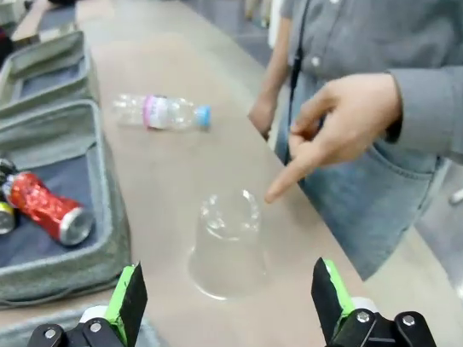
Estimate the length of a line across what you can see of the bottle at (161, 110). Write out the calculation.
Physical size ≈ 5.5 cm
Edge pixels: (161, 129), (162, 96)
Apparent size = √((162 - 161)² + (129 - 96)²) = 33 px
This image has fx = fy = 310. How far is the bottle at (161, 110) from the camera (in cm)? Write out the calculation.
Distance = focal length · physical size / apparent size = 310 · 5.5 / 33 = 51.7 cm
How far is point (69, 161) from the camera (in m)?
0.476
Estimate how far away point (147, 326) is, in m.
0.225
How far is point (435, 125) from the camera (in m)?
0.236
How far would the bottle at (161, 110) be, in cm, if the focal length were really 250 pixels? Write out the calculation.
Distance = focal length · physical size / apparent size = 250 · 5.5 / 33 = 41.7 cm
